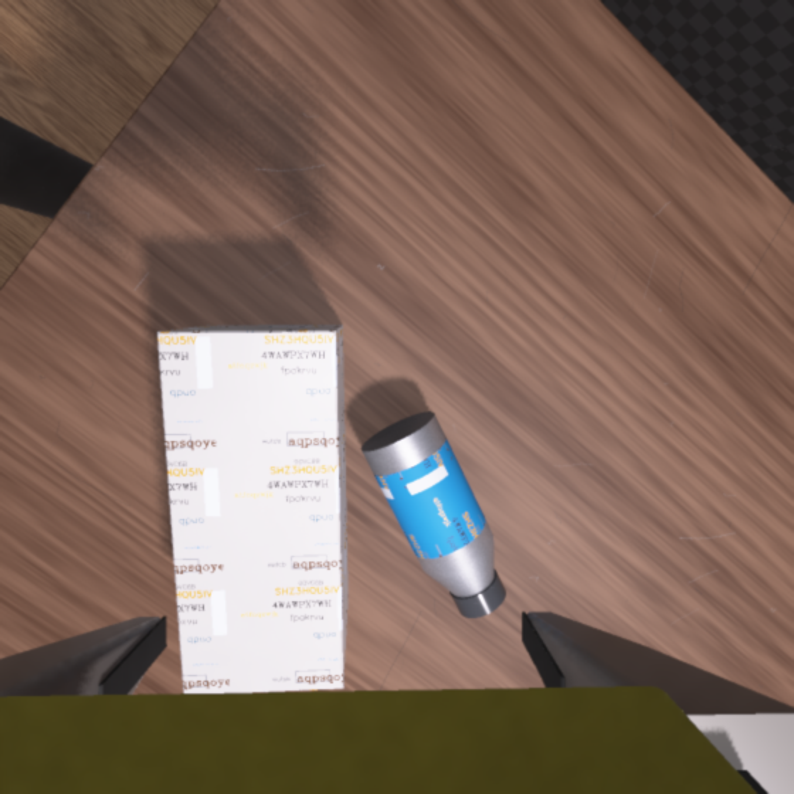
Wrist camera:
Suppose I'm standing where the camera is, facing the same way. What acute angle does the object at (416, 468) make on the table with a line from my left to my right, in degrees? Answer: 64 degrees
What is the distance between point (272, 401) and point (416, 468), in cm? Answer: 9 cm
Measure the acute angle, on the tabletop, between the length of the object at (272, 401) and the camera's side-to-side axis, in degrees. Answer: 90 degrees
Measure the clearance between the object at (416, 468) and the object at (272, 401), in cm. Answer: 1 cm
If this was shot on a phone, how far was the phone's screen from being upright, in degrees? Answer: 80 degrees
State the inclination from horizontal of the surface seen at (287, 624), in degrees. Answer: 0 degrees
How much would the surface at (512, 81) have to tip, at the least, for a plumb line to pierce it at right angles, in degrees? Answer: 0 degrees
